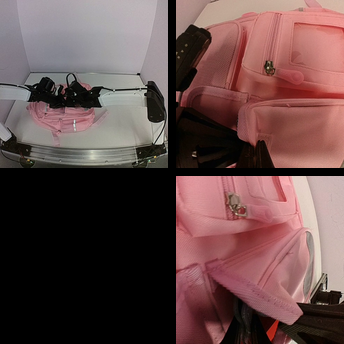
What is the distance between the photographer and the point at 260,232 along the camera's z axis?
0.106 metres

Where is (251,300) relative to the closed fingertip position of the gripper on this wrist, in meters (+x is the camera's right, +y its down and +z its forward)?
(0.006, -0.029, -0.034)

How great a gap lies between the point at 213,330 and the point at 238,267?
0.167ft

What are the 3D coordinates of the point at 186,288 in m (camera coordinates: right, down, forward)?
(-0.040, 0.016, 0.056)

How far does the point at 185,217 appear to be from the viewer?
0.047 meters

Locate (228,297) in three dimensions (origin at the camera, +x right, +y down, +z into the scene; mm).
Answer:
(-23, 27, 82)

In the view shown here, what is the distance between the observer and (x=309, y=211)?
50.6 cm

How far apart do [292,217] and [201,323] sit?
15.7 cm

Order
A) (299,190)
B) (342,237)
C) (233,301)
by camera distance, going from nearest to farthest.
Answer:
1. (233,301)
2. (299,190)
3. (342,237)

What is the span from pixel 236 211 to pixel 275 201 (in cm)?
6.8

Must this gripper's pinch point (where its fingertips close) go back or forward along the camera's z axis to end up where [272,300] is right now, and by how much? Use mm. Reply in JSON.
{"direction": "back", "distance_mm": 34}

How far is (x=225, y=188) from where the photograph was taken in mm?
63

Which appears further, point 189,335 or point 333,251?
point 333,251

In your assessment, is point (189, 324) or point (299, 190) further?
point (299, 190)

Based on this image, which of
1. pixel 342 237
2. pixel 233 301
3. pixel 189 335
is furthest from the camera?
pixel 342 237

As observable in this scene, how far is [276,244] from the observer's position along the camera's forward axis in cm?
9.6

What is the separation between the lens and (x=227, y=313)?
82 millimetres

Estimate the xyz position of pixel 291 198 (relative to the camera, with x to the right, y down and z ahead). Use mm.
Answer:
(46, -84, 147)

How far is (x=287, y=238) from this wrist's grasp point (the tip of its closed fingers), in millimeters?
78

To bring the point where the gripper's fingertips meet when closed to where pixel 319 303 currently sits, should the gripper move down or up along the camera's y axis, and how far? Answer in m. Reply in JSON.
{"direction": "down", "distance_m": 0.171}

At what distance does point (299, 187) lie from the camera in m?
0.438

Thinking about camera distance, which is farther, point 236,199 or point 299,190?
point 299,190

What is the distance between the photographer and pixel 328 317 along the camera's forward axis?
6.8 centimetres

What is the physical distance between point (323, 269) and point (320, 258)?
86mm

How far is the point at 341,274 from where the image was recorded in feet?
2.003

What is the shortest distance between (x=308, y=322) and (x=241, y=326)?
47 millimetres

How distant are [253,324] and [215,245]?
0.061m
